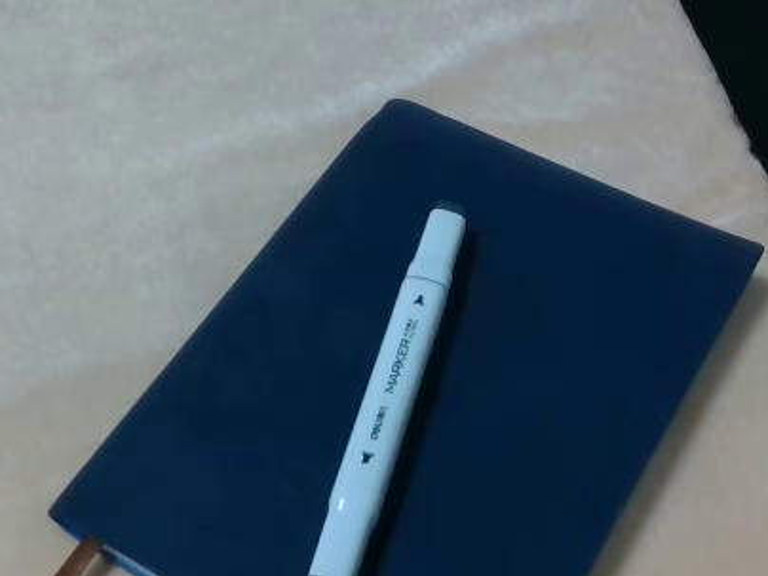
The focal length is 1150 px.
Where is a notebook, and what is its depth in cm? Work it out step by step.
Location: (567, 403)
Edge pixels: (182, 347), (590, 567)
Span in pixels = √((590 - 182)² + (567 - 347)²) = 464 px
Actual span ≈ 15.0 cm
Depth = focal length × actual span / span in pixels = 1150 × 15.0 / 464 = 37.2 cm
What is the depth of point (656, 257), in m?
0.41
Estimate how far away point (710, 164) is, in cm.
43.9
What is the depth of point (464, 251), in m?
0.41
